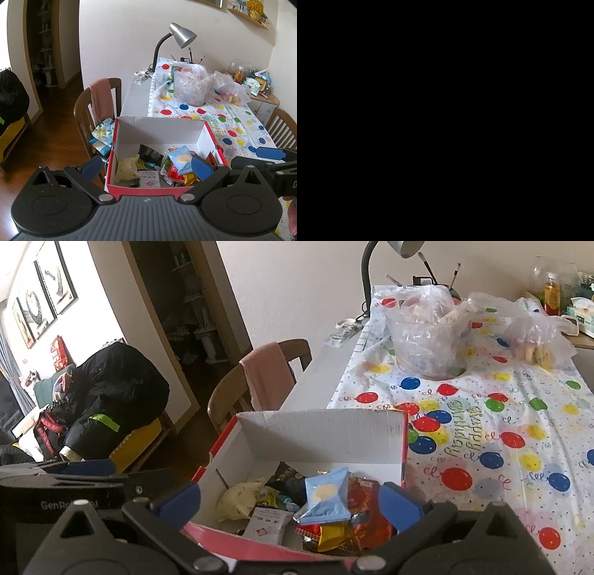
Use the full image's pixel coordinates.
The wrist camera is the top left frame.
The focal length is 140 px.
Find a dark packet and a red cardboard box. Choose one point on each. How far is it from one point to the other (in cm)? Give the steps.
Dark packet: pixel (150, 153), depth ≈ 38.7 cm
Red cardboard box: pixel (159, 128), depth ≈ 42.4 cm
Difference across the image ≈ 7.8 cm
Depth difference = 42.4 - 38.7 = 3.7 cm
Distance = √(difference across the image² + depth difference²) = √(7.8² + 3.7²) = 8.6 cm
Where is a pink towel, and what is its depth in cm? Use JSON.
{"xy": [100, 98], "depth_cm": 76.3}
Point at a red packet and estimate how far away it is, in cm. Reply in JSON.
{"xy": [172, 173], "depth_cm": 33.7}
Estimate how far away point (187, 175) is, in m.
0.320
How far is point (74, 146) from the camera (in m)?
1.329
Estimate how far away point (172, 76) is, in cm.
84.9
